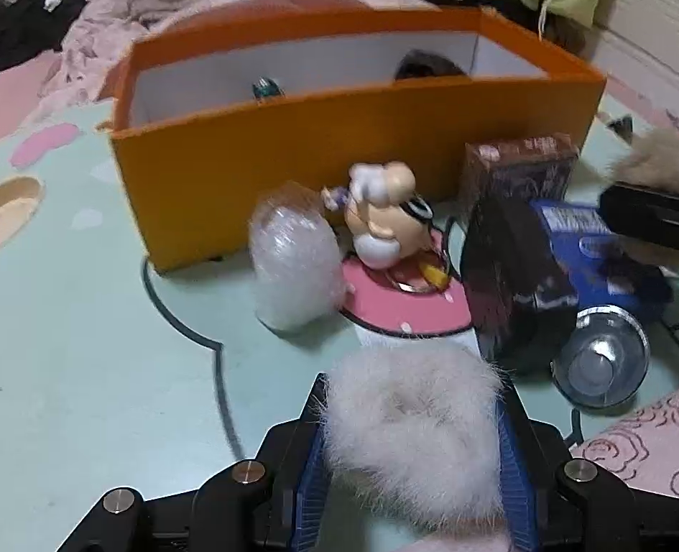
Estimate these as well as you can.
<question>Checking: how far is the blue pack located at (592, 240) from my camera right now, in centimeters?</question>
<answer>around 15.8 cm</answer>
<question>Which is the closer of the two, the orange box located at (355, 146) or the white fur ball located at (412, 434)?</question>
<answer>the white fur ball</answer>
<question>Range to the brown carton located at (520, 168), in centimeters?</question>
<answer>around 17.6 cm</answer>
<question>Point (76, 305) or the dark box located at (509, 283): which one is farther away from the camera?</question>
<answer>point (76, 305)</answer>
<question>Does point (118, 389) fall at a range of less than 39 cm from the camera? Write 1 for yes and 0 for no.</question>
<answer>1</answer>
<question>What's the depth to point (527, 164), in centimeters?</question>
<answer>around 17.6 cm</answer>
